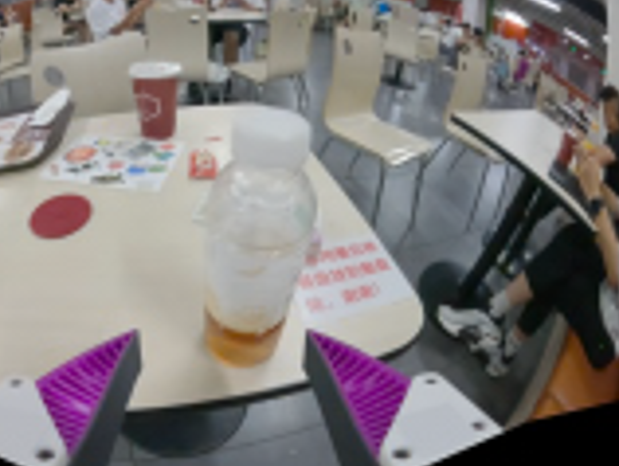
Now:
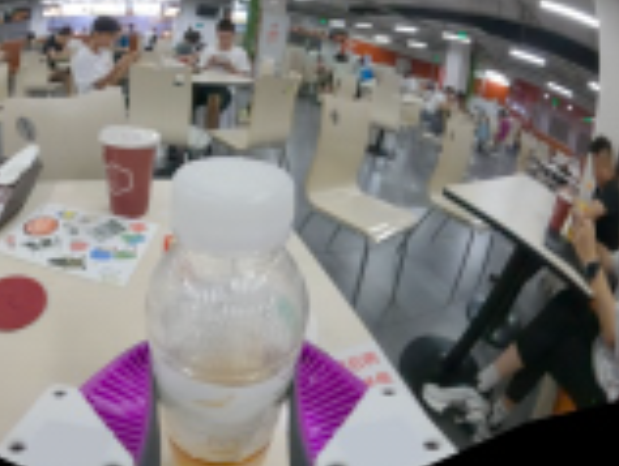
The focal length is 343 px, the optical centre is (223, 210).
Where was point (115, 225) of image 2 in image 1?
[147, 146]
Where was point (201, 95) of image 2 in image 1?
[218, 33]
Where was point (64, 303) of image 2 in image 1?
[108, 210]
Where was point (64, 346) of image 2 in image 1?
[110, 242]
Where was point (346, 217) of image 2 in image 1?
[364, 143]
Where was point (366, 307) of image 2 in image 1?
[385, 230]
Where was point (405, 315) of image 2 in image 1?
[424, 240]
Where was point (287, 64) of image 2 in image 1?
out of view
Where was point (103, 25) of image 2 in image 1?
out of view
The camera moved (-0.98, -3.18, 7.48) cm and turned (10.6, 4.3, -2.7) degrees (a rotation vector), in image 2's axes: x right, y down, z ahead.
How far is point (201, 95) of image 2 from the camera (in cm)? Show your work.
Match in image 1: (218, 33)
Lens distortion: too large to triangulate
Depth by eye: about 285.6 cm
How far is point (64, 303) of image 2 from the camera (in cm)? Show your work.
Match in image 1: (108, 210)
Lens distortion: too large to triangulate
Depth by eye: about 33.9 cm
